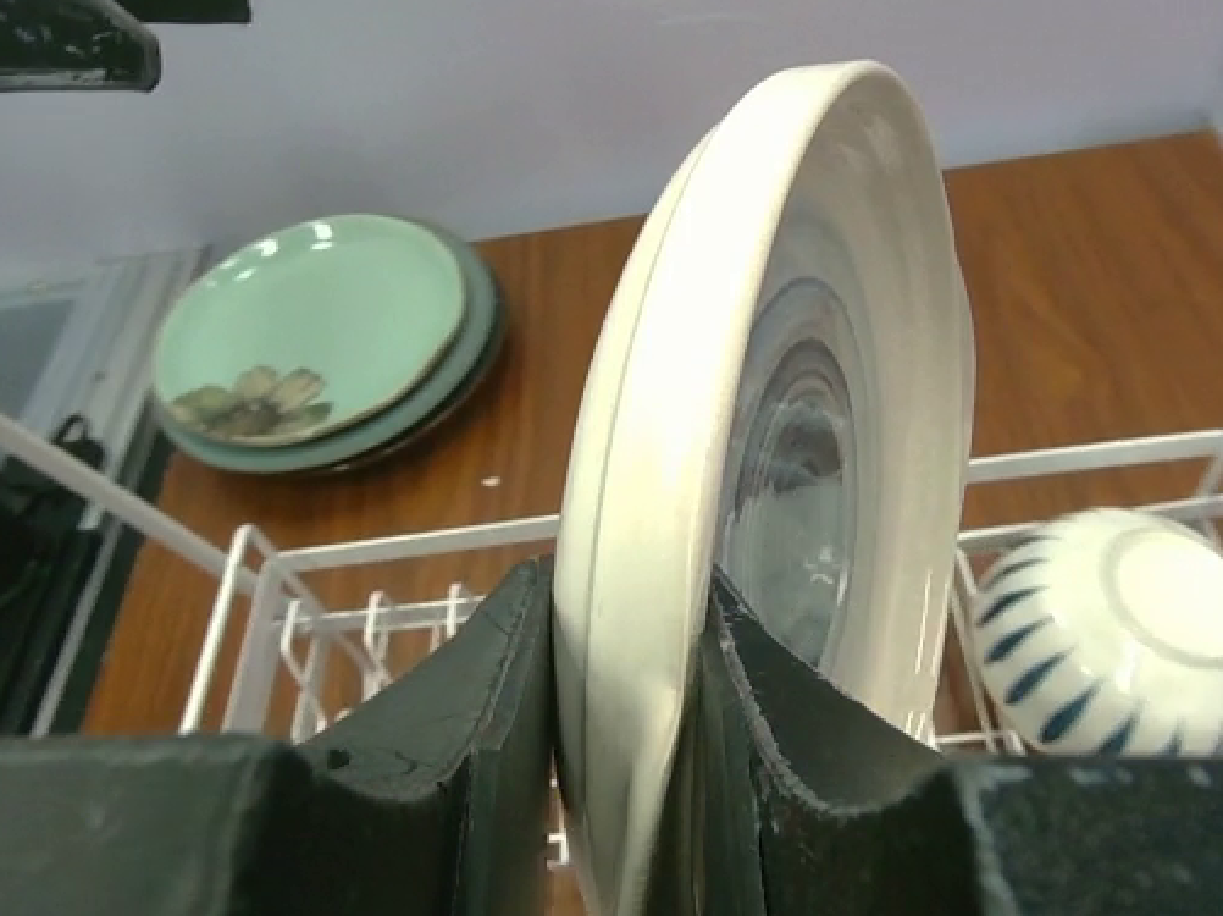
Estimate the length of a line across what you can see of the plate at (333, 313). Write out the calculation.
True size: about 19.7 cm
Opposite edges: (156, 396), (457, 267)
Apparent size = sqrt((457 - 156)^2 + (396 - 267)^2) = 327 px
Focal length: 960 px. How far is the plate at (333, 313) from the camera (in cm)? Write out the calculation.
Depth = focal length * true size / apparent size = 960 * 19.7 / 327 = 57.8 cm
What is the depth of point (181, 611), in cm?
53.9
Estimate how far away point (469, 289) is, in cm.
60.1
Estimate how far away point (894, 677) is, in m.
0.252
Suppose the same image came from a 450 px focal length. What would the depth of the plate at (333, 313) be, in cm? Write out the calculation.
Depth = focal length * true size / apparent size = 450 * 19.7 / 327 = 27.1 cm
